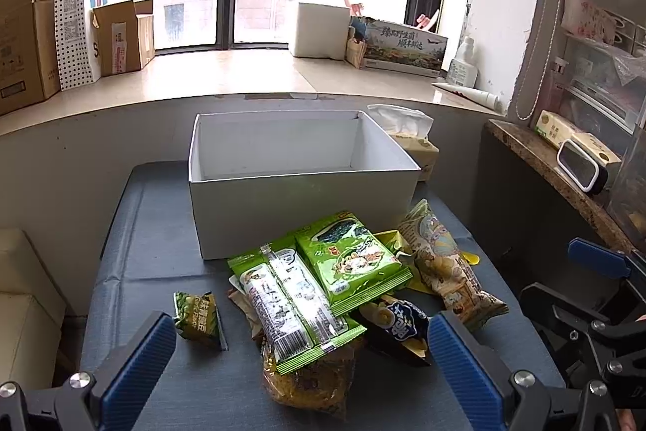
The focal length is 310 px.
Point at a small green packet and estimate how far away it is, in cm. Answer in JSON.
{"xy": [353, 265], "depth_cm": 28.3}
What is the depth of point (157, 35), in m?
0.824
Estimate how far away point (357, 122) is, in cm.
53.1
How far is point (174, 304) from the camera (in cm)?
32.8
